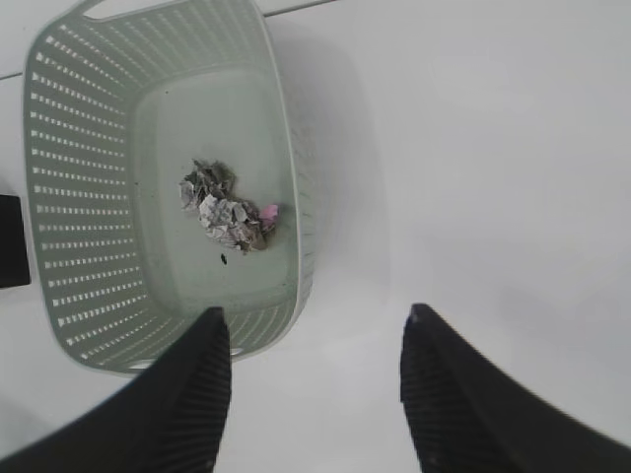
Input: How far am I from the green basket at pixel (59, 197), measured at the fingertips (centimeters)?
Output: 24.5 cm from the fingertips.
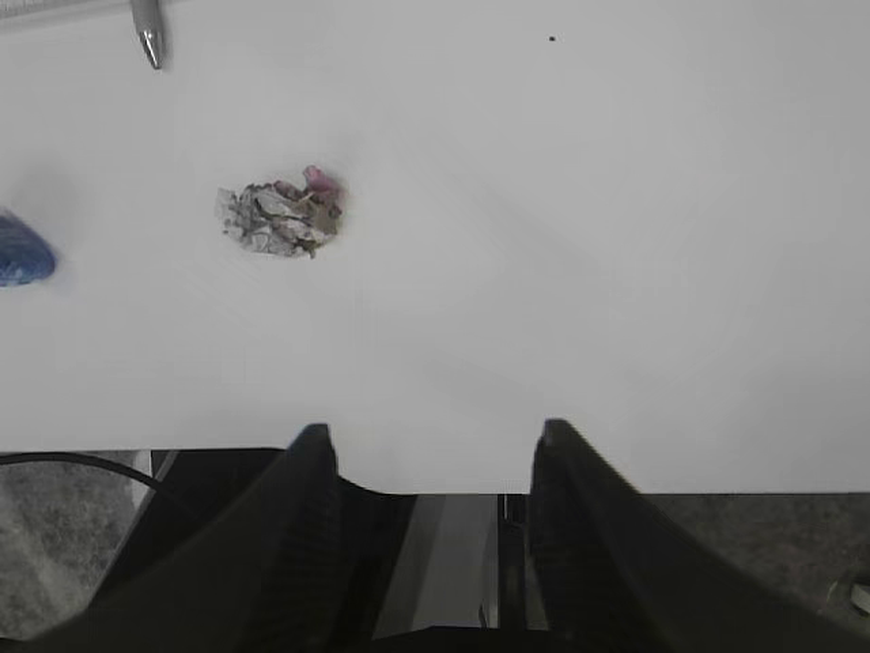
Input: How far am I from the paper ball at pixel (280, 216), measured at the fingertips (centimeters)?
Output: 20.1 cm from the fingertips.
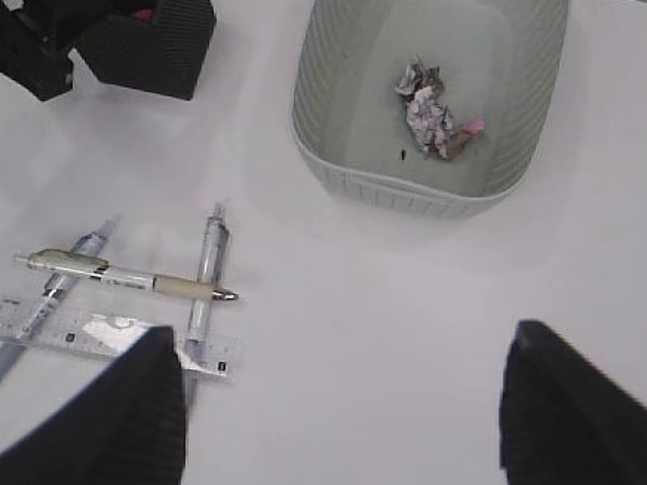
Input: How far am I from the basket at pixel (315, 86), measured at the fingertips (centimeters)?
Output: 37.9 cm from the fingertips.
